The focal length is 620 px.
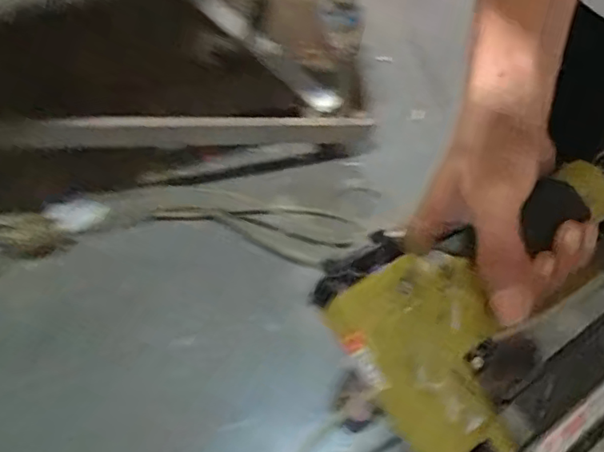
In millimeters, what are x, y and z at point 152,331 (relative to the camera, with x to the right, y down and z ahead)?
(-293, 209, 1254)

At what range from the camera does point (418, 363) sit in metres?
0.260

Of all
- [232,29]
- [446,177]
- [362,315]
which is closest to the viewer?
[362,315]

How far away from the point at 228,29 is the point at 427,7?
67.5 centimetres

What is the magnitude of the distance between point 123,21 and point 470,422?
1.220 metres

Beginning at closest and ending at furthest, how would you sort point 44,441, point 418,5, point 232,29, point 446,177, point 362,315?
point 362,315, point 446,177, point 44,441, point 232,29, point 418,5

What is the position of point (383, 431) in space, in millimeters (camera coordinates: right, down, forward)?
(153, 385, 1144)

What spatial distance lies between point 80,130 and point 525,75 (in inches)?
35.56

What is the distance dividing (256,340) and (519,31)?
3.418 ft

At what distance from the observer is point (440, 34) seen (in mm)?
1828

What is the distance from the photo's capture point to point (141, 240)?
1435mm

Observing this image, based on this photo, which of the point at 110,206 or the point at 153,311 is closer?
the point at 153,311

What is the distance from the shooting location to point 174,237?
4.651 ft

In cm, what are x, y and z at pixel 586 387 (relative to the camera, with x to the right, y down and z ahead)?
(13.5, 7.7, 28.3)

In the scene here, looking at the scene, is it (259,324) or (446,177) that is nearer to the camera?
(446,177)

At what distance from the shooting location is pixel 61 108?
1.089 meters

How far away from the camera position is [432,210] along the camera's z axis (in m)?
0.317

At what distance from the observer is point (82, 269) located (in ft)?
4.629

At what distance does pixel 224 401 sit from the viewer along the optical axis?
1229 millimetres

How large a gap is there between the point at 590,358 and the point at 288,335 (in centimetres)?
104.7

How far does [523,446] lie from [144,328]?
1.075m

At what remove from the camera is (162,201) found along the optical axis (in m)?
1.467

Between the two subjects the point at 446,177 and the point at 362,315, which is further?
the point at 446,177
